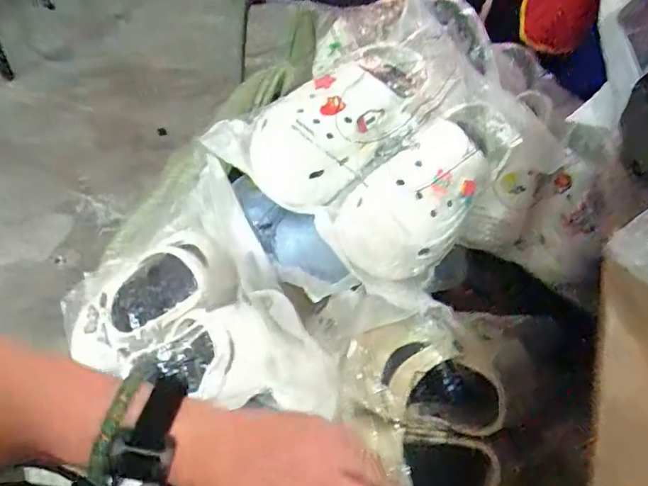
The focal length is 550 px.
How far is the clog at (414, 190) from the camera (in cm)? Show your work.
Endpoints: (478, 143), (352, 270)
Physical size ≈ 19.4 cm
Apparent size = √((478 - 352)² + (270 - 143)²) = 179 px
Depth = focal length × physical size / apparent size = 550 × 19.4 / 179 = 59.6 cm
